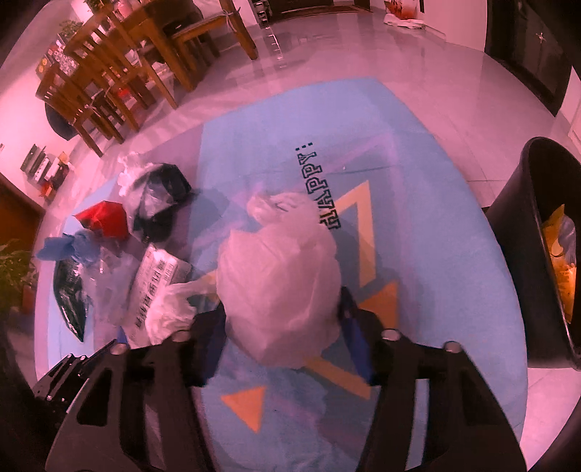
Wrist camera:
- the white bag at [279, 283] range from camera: 9.1 centimetres
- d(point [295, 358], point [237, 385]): 6.3 centimetres
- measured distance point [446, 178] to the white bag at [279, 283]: 16.0 centimetres
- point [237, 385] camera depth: 12.6 centimetres
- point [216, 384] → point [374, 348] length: 11.9 centimetres
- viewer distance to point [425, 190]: 14.8 centimetres
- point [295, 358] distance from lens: 9.9 centimetres
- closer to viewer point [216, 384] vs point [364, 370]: point [364, 370]
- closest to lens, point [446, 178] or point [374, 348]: point [374, 348]
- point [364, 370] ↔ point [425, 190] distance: 14.1 centimetres
